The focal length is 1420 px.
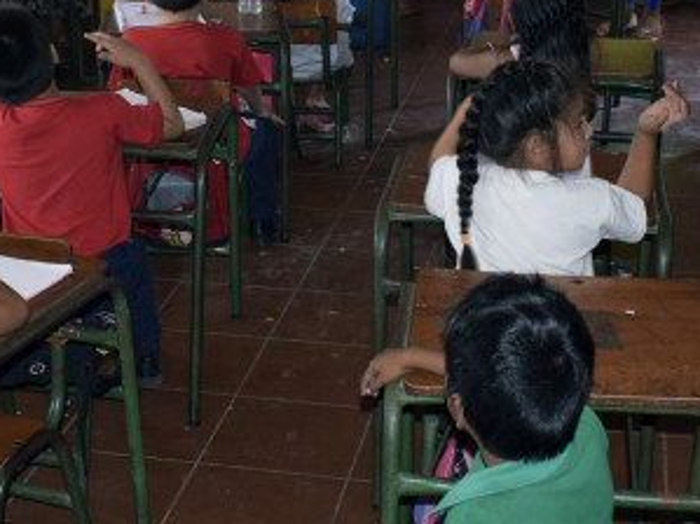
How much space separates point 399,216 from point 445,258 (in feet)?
1.16

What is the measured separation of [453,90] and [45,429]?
5.43ft

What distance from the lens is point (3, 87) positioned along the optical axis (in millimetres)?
2888

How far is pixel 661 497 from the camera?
76.3 inches

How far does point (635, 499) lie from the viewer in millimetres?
1921

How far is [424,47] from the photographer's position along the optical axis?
665 centimetres

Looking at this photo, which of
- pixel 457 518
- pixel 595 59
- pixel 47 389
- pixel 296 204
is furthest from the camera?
pixel 296 204

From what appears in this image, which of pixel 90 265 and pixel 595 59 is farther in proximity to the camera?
pixel 595 59

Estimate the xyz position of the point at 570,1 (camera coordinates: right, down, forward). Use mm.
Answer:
(523, -621, 3347)

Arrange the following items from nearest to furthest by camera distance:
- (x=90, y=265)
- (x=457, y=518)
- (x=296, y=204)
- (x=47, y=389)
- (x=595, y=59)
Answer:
(x=457, y=518)
(x=90, y=265)
(x=47, y=389)
(x=595, y=59)
(x=296, y=204)

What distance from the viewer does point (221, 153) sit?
3421mm

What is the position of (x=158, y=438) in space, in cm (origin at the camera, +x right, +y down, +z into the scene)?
(-43, 40, 323)

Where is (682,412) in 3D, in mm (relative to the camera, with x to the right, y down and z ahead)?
(445, 201, 1934)

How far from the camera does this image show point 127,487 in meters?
3.03

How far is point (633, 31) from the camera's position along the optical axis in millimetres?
6731

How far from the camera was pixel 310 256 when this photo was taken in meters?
4.26

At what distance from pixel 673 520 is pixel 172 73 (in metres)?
1.69

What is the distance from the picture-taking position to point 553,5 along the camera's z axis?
11.0ft

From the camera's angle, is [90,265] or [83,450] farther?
[83,450]

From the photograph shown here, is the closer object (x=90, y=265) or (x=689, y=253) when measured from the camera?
(x=90, y=265)

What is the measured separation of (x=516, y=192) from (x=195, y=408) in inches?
45.0

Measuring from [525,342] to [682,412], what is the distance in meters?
0.41

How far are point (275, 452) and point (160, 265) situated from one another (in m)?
1.24
